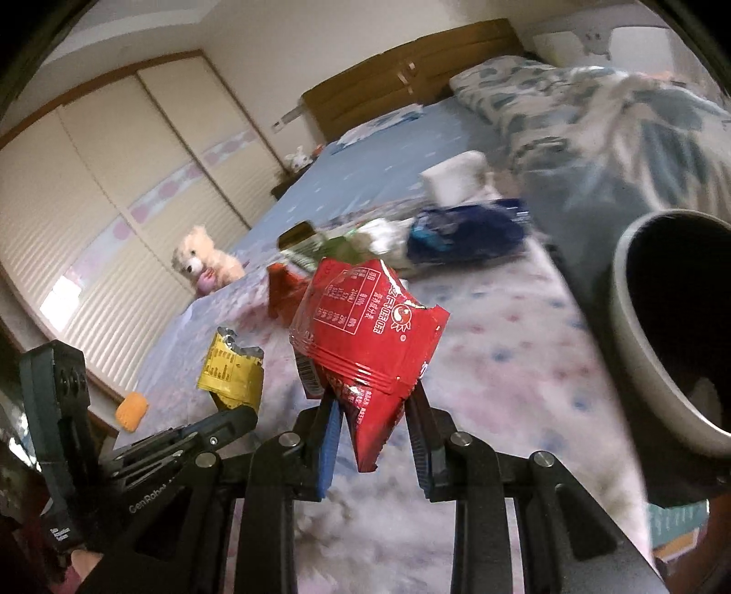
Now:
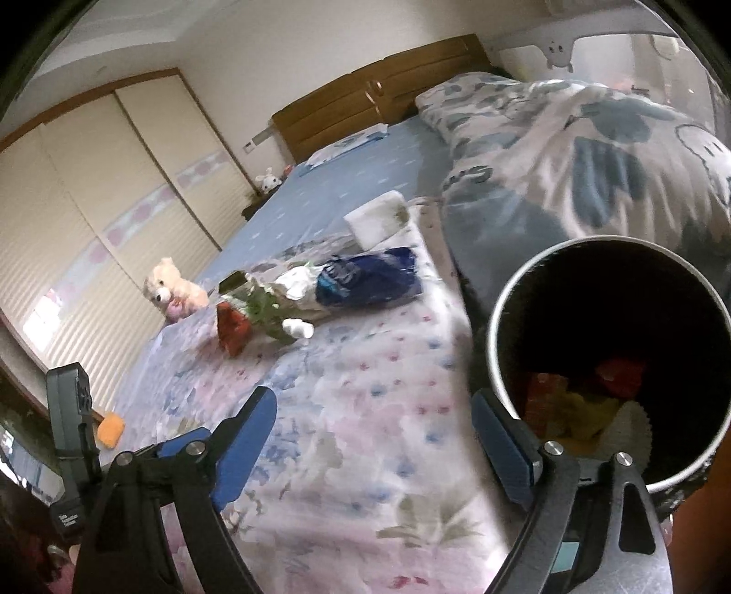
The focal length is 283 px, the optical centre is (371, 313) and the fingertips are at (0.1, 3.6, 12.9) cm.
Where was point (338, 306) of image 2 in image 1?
[432, 263]
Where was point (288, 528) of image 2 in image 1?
[395, 536]
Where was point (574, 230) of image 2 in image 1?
[655, 204]
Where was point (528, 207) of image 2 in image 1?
[611, 179]
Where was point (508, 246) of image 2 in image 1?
[598, 213]
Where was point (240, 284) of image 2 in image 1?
[306, 237]
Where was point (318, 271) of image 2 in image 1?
[405, 224]
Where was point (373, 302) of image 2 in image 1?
[474, 259]
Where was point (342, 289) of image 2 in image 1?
[444, 241]
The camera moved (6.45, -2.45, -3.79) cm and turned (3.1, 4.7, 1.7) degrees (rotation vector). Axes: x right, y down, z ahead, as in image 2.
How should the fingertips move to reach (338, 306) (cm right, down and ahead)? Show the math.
Same point in image 1: (432, 263)
Lens distortion: small
Without the rotation = (432, 263) rotated by (-3.1, -4.7, -1.7) degrees = (406, 278)
Parallax in x = 406 − 338 = 68 px
Pixels from centre = 406 − 371 = 35 px
Depth = (focal length × move right − pixels from centre × move ahead) ÷ parallax = (283 × 6.45 − 35 × (-3.79)) ÷ 68 = (1825.35 − (-132.65)) ÷ 68 = 1958 ÷ 68 = 28.8 cm
Right of the camera = (x − centre x) × depth ÷ focal length = (338 − 371) × 28.8 ÷ 283 = -3.4 cm
Down from the camera = (y − centre y) × depth ÷ focal length = (306 − 313) × 28.8 ÷ 283 = -0.7 cm
From the fingertips = (right, down, depth) − fingertips = (-3.4, -0.7, 28.8) − (0.1, 3.6, 12.9) = (-3.5, -4.3, 15.9) cm
Would the fingertips close on that exact spot? no
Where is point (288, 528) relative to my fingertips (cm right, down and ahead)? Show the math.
Same point in image 1: (395, 536)
Lens distortion: too large to triangulate
Depth by eye ≈ 14.7 cm
Right of the camera ≈ -5.7 cm
Down from the camera ≈ 14.8 cm
From the fingertips = (right, down, depth) − fingertips = (-5.7, 14.8, 14.7) − (0.1, 3.6, 12.9) = (-5.8, 11.2, 1.8) cm
Would the fingertips close on that exact spot? no
